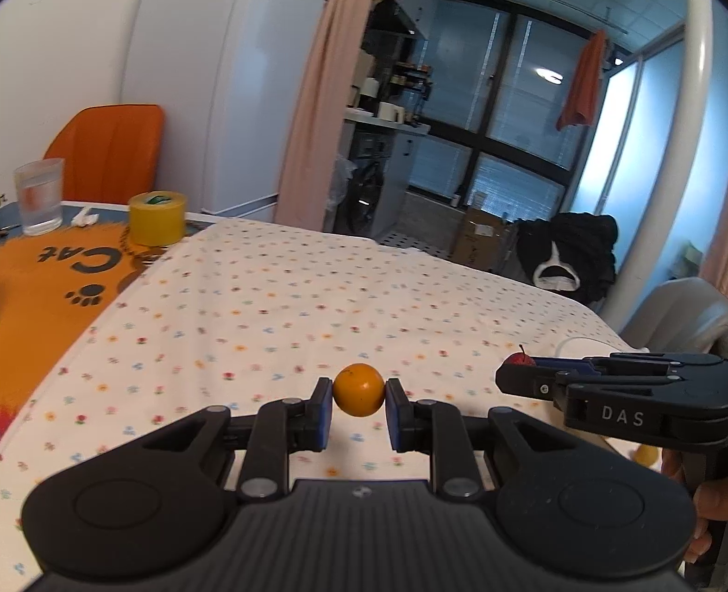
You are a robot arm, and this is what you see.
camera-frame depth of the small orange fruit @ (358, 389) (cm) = 14.1
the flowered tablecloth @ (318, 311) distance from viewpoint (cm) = 33.1
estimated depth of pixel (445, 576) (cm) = 3.7
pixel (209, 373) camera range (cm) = 22.4
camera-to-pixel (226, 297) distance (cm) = 31.3
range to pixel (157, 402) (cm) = 18.9
